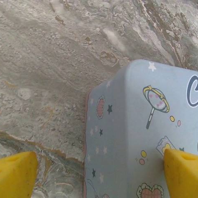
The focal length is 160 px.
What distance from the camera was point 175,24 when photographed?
23.8cm

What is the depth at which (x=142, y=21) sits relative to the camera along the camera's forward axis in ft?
0.690

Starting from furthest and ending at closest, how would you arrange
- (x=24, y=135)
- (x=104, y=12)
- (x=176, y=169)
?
(x=104, y=12) → (x=24, y=135) → (x=176, y=169)

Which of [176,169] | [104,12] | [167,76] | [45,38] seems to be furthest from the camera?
[104,12]

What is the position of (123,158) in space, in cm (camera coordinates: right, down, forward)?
(1.4, 3.3, 9.0)

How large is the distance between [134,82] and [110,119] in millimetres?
30

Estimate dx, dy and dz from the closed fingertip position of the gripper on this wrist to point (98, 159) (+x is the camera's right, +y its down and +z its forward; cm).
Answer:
(0.0, 1.0, 2.8)

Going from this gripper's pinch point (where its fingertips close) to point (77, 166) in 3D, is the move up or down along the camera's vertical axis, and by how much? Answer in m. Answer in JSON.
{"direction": "down", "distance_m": 0.026}

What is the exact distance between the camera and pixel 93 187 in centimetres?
12.6

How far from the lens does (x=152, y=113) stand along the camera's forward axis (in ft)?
0.318

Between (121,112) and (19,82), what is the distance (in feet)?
0.310

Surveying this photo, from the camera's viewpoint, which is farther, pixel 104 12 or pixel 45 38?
pixel 104 12

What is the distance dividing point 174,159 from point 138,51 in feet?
0.491

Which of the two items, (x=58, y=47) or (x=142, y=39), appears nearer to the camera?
(x=58, y=47)

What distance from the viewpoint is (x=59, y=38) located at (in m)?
0.159

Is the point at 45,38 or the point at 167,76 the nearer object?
the point at 167,76

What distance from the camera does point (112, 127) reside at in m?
0.104

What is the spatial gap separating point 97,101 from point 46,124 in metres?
0.050

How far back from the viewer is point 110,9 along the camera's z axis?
19.1 cm

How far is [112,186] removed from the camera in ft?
0.329

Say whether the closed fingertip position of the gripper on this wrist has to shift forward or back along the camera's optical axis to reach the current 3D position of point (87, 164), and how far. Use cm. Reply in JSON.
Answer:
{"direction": "forward", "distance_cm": 4.9}

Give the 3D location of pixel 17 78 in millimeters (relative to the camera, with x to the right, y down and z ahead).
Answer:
(-70, -17, 137)

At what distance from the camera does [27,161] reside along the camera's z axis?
82 mm

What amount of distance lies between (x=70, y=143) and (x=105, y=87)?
6.4 cm

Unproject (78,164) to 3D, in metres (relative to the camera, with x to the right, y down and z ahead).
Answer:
(-0.018, 0.060, 0.147)

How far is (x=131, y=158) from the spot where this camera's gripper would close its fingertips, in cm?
1.9
